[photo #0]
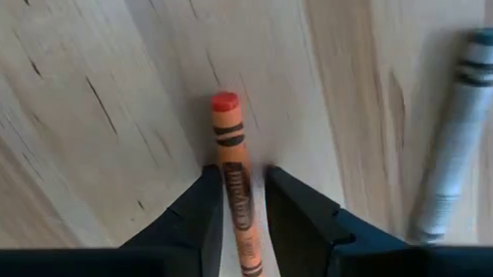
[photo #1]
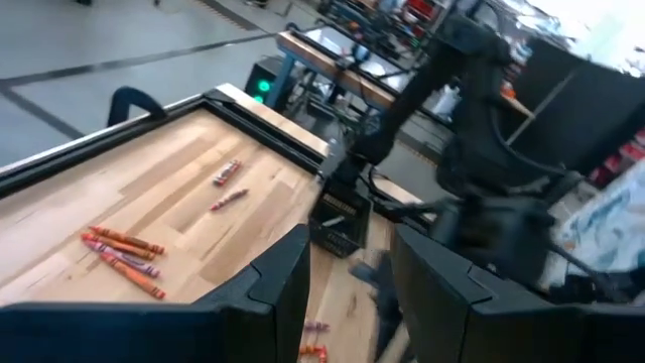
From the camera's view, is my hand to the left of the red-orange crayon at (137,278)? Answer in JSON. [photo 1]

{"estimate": false}

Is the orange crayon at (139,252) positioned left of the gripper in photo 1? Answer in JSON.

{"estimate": true}

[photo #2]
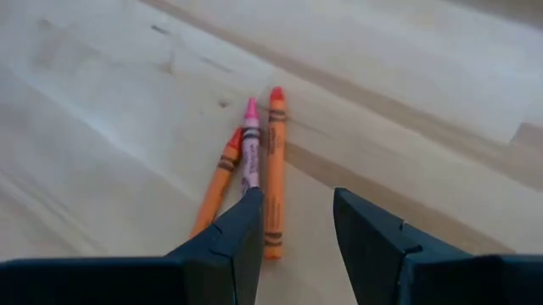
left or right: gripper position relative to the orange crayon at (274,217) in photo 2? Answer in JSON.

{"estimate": "right"}

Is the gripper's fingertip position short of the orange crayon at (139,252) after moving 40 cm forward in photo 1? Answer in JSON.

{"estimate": false}

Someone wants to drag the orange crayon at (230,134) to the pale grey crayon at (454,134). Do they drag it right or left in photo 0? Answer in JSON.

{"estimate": "right"}

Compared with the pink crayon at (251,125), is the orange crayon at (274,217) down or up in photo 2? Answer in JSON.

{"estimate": "down"}

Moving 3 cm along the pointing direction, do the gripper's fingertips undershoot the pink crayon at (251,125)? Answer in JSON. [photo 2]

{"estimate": true}

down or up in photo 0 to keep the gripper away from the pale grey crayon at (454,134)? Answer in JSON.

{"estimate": "down"}

